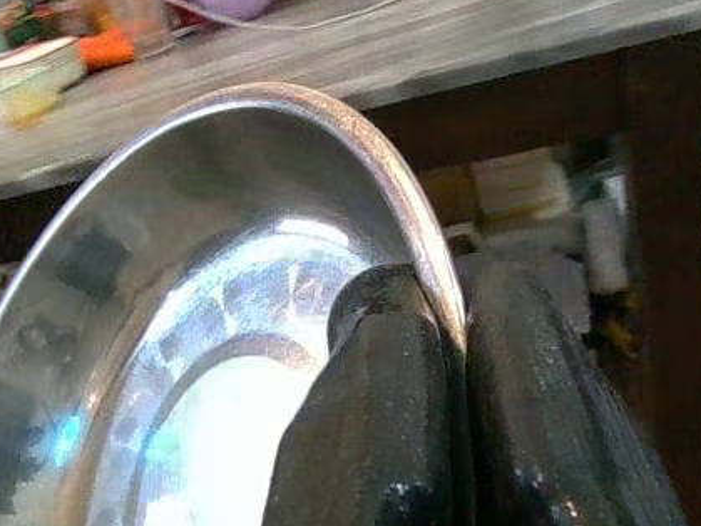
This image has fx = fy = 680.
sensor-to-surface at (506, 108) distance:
541 millimeters.
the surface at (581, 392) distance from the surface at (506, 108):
507 millimeters.
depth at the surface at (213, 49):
899 millimeters.
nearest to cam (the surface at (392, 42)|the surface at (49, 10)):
The surface at (392, 42).
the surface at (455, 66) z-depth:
520 millimeters.
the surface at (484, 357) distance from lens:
73 millimeters.
